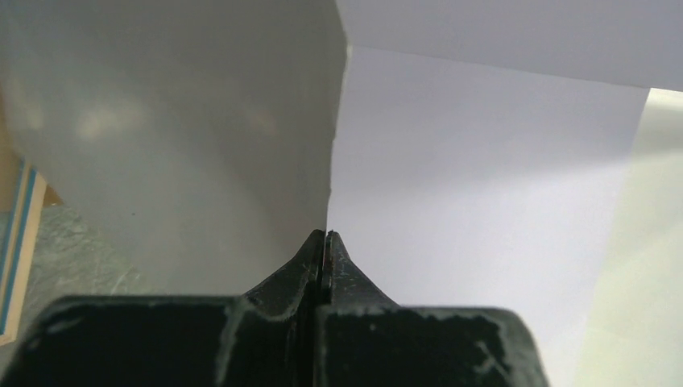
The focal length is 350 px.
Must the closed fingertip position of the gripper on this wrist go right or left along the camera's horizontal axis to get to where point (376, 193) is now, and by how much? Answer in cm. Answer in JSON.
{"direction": "right", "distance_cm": 9.2}

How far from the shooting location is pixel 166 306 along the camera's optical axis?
0.03 m

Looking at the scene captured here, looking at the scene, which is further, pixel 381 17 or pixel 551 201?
pixel 551 201

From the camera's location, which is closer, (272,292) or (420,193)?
(272,292)

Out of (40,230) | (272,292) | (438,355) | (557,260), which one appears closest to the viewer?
(438,355)

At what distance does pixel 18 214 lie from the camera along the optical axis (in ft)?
1.35

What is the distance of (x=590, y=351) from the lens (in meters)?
0.77

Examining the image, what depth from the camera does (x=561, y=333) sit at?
29.29 inches

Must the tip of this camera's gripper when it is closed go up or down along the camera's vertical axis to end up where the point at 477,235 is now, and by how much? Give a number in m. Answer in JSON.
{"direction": "down", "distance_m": 0.071}

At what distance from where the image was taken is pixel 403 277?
815 millimetres

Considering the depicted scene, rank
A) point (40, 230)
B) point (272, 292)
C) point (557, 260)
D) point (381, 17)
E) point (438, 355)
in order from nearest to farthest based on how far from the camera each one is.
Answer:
point (438, 355) → point (272, 292) → point (40, 230) → point (381, 17) → point (557, 260)

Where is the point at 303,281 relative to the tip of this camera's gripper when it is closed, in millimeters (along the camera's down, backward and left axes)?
(4, 60, 3)

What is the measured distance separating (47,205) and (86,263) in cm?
12.0

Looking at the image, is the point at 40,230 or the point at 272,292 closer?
the point at 272,292

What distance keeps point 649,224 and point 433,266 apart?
46.9 cm

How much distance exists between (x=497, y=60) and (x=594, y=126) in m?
0.25

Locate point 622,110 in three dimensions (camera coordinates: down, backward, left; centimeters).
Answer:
(-18.2, -73.1, -60.1)

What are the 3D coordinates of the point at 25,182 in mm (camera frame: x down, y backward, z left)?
(-16, -411, 377)

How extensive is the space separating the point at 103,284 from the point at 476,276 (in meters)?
0.73

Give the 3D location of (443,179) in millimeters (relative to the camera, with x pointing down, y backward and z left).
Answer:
(-38, -803, -237)

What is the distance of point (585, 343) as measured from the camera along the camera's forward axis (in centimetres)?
76.8

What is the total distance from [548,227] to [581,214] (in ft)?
0.24

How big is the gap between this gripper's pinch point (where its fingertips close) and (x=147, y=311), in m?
0.12

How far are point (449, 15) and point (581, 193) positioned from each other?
0.47 m

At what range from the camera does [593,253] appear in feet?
2.42

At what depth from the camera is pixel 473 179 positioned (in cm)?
78.9

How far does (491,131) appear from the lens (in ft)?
2.57
